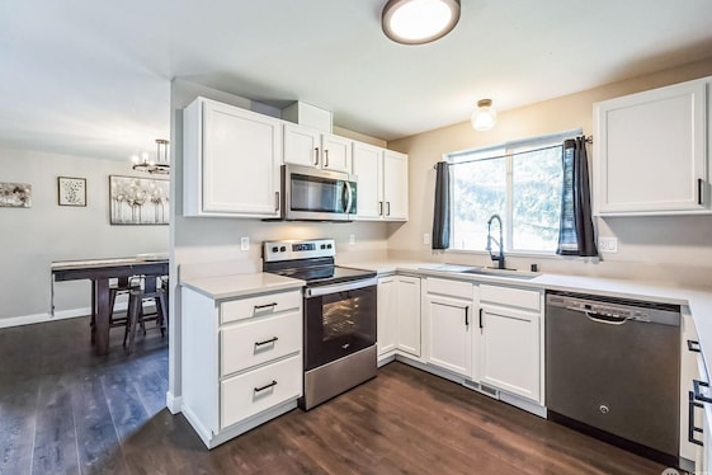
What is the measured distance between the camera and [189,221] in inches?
92.1

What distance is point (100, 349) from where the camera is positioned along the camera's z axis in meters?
3.39

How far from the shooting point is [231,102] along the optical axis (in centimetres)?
256

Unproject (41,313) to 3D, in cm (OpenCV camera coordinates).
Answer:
(-432, 103, 446)

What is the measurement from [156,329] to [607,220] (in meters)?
4.87

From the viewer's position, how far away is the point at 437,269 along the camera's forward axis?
2900mm

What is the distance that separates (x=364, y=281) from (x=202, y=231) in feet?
4.25

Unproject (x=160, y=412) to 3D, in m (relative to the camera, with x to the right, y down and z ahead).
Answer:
(-1.37, 1.22, 2.32)

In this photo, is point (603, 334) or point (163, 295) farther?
point (163, 295)

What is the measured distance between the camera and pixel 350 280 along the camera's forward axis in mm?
2550

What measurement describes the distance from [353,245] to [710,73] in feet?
9.61

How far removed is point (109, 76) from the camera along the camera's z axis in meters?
2.28

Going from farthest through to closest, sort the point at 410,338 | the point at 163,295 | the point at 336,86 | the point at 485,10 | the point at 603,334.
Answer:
the point at 163,295 > the point at 410,338 > the point at 336,86 > the point at 603,334 > the point at 485,10

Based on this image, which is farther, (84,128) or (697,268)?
(84,128)

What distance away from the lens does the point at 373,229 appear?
3848mm

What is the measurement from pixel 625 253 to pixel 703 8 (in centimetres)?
148

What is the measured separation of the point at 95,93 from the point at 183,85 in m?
0.86

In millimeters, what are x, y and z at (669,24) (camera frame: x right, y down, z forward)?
(1651, -1123, 1747)

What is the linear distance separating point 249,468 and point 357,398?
926 mm

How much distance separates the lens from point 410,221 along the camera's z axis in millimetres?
3773

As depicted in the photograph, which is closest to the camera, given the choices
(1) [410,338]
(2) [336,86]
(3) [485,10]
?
(3) [485,10]

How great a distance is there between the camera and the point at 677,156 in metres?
2.01

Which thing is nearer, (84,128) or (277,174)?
(277,174)
